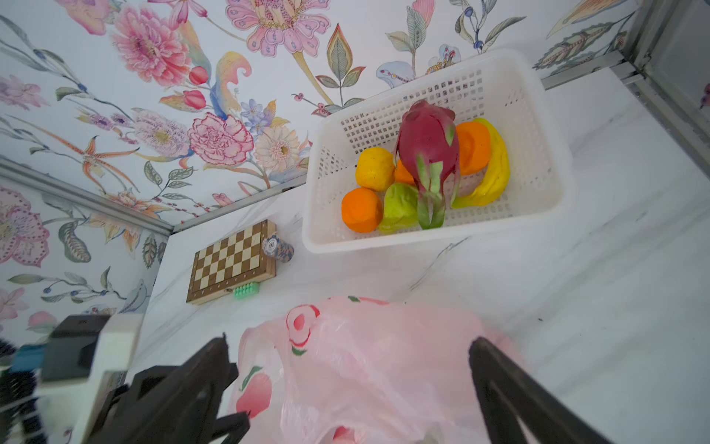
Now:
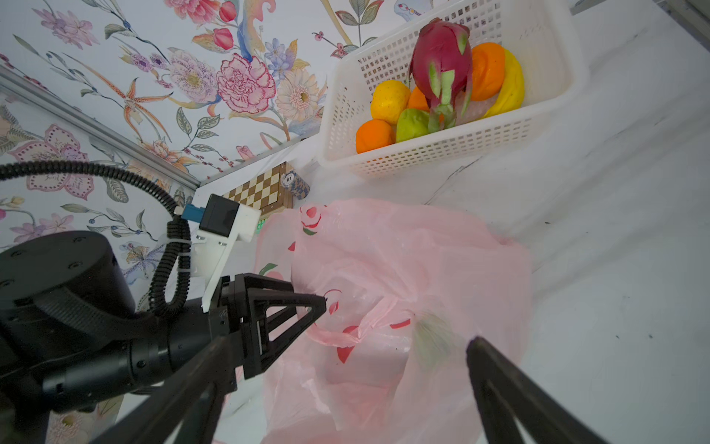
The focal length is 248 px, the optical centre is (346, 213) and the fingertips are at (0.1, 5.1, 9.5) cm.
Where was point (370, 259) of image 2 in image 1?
[370, 391]
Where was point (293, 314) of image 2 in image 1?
out of view
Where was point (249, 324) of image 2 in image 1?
out of view
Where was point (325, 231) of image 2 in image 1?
[316, 349]
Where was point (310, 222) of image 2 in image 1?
[298, 339]
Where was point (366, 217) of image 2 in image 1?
[363, 331]
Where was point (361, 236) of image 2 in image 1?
[358, 358]
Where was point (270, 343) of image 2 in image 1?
out of view
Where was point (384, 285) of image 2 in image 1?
[388, 428]
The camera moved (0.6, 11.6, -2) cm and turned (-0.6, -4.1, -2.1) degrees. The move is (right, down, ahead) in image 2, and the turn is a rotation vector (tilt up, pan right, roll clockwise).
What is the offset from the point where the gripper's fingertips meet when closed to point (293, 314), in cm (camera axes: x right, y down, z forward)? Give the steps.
Match in image 1: out of view, so can't triangulate
Depth ≈ 26.7 cm
Right of the camera ≈ -5.7 cm
Down from the camera ≈ 10.1 cm
Offset = (right, down, depth) − fingertips = (-5.7, 10.1, 26.7) − (0.1, 5.1, 9.5) = (-5.8, 5.0, 17.2) cm
Between the fingers? no
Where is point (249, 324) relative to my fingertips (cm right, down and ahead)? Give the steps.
Match in image 1: out of view, so can't triangulate
Depth ≈ 20.1 cm
Right of the camera ≈ -7.9 cm
Down from the camera ≈ 8.4 cm
Offset = (right, down, depth) − fingertips = (-7.9, 8.4, 20.1) − (0.1, 5.1, 9.5) = (-8.0, 3.3, 10.6) cm
Between the fingers? no
